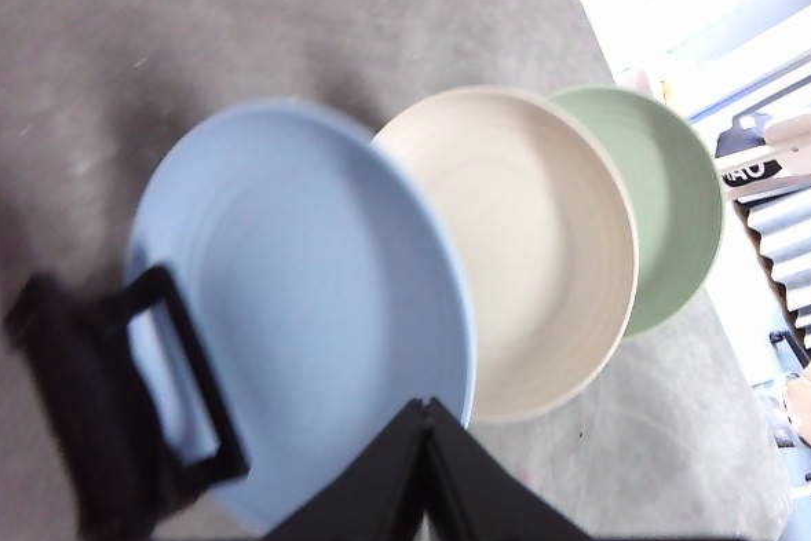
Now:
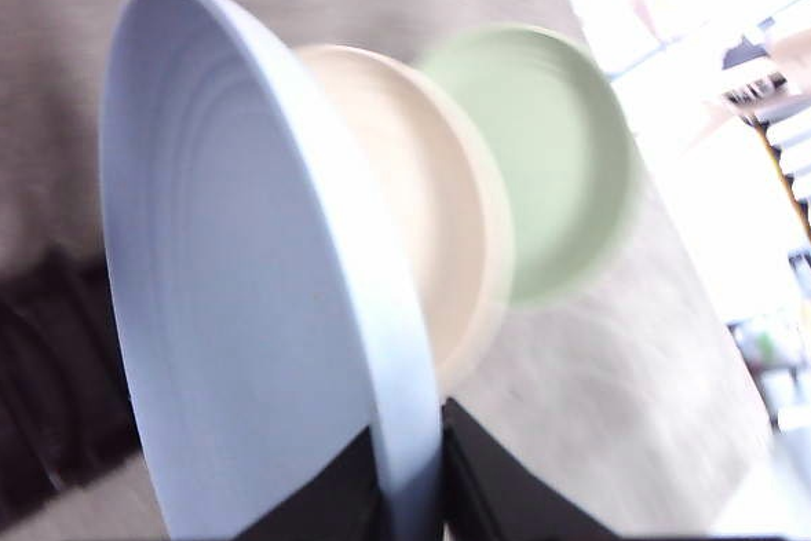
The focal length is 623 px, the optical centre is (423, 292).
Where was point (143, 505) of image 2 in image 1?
hidden
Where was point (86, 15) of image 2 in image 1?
[233, 51]
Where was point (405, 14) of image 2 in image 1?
[485, 76]
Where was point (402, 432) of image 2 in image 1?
moved
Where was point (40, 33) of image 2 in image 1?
[196, 62]
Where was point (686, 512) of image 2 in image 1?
out of view
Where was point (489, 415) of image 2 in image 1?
[558, 451]
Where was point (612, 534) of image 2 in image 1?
on the gripper
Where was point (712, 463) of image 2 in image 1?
[746, 518]
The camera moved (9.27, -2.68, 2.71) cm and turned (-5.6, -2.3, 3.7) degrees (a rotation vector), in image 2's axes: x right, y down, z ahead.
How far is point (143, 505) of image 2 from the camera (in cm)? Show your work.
Same point in image 1: hidden, so can't triangulate
Estimated depth ≈ 36.1 cm
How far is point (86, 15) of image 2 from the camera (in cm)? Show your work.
Same point in image 1: (233, 51)
Lens distortion: small
Corrected for the turn = (233, 51) rotated by (5.6, 2.3, -3.7) degrees = (235, -6)
Parallax in x = 235 − 86 = 149 px
Pixels from centre = 235 − 423 = -188 px
Depth = (focal length × move right − pixels from centre × move ahead) / parallax = (623 × 9.27 − (-188) × 2.71) / 149 = (5775.21 − (-509.48)) / 149 = 6284.69 / 149 = 42.2 cm
